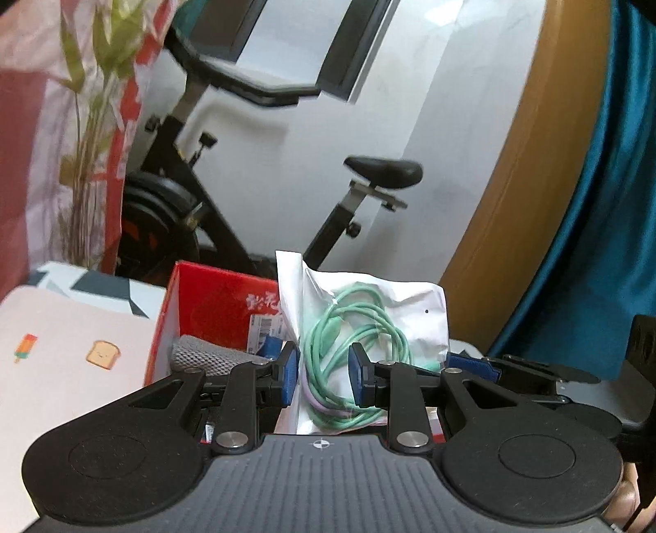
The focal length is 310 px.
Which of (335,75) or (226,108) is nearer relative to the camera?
(226,108)

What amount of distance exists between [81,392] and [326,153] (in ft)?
3.594

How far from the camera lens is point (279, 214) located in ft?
3.874

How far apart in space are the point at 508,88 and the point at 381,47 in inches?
21.90

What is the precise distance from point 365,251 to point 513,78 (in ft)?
2.989

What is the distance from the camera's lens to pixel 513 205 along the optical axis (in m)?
0.666

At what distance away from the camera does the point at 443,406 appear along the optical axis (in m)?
0.087

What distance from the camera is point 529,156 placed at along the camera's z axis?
606 millimetres

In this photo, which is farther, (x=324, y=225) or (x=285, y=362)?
(x=324, y=225)

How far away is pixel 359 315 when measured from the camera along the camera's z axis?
0.591 ft

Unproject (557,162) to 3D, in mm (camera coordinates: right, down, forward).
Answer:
(664, -323, 627)

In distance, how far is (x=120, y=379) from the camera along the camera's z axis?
29.0cm

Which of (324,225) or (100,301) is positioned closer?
(100,301)

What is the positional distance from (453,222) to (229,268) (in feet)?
2.270

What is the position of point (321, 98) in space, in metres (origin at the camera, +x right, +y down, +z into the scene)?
(-0.002, -0.666, 1.008)

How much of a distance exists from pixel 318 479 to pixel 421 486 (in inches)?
0.77

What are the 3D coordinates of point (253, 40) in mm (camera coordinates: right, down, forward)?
(-280, -960, 946)

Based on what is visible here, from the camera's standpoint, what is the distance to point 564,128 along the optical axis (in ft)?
1.904

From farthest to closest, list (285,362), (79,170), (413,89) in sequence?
(413,89) → (79,170) → (285,362)

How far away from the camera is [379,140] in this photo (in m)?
1.126

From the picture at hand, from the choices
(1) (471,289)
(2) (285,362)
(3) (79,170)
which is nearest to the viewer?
(2) (285,362)

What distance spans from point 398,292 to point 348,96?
117.2 centimetres

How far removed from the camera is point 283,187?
113.6 centimetres
